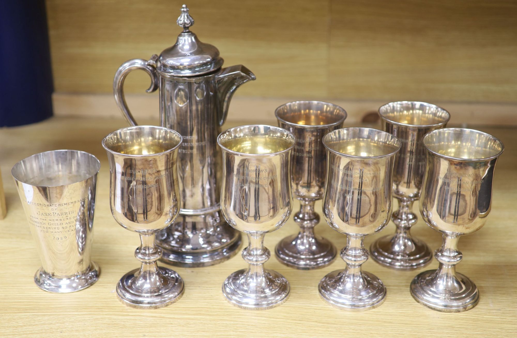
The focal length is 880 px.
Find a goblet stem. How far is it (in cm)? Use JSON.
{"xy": [445, 282], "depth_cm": 95.0}
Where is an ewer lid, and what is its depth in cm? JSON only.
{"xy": [188, 52], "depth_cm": 95.3}
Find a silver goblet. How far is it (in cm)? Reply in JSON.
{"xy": [256, 207], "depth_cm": 89.7}
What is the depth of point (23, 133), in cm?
135.5
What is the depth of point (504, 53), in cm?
134.3
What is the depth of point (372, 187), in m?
0.892
